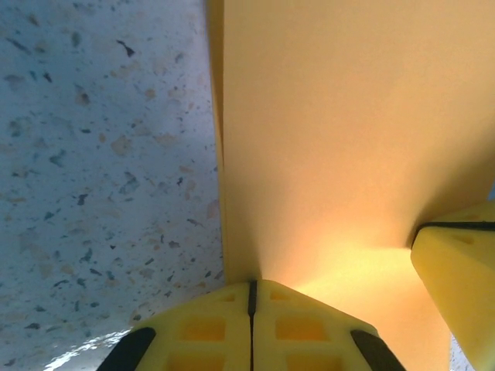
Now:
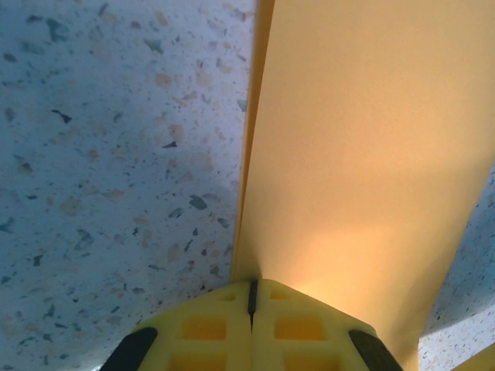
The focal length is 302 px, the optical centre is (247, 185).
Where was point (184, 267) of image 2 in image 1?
[221, 226]
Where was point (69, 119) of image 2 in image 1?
[133, 52]
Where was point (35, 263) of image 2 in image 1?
[79, 202]
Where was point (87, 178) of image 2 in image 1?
[141, 118]
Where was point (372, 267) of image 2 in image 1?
[395, 249]
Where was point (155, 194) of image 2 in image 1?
[204, 144]
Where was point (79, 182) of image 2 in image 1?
[133, 121]
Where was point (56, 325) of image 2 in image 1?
[90, 270]
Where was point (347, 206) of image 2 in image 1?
[381, 182]
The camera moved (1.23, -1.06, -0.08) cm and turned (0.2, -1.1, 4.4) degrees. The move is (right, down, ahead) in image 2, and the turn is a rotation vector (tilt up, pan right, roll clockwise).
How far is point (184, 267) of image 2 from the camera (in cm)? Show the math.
Same point in image 1: (221, 226)
Lens distortion: small
Without the rotation = (221, 226) rotated by (-0.2, 1.1, -4.4) degrees = (230, 229)
Shift in x = 230 - 184 = 46 px
Pixels from centre = 230 - 247 = -17 px
Depth = (focal length * move right - pixels from centre * move ahead) / shift = (302 * 1.23 - (-17) * (-0.08)) / 46 = (371.46 - 1.36) / 46 = 370.1 / 46 = 8.0 cm
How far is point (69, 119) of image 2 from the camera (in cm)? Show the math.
Same point in image 1: (133, 52)
Lens distortion: small
Without the rotation = (133, 52) rotated by (-0.2, 1.1, -4.4) degrees = (130, 63)
Shift in x = 130 - 69 = 61 px
Pixels from centre = 130 - 247 = -117 px
Depth = (focal length * move right - pixels from centre * move ahead) / shift = (302 * 1.23 - (-117) * (-0.08)) / 61 = (371.46 - 9.36) / 61 = 362.1 / 61 = 5.9 cm
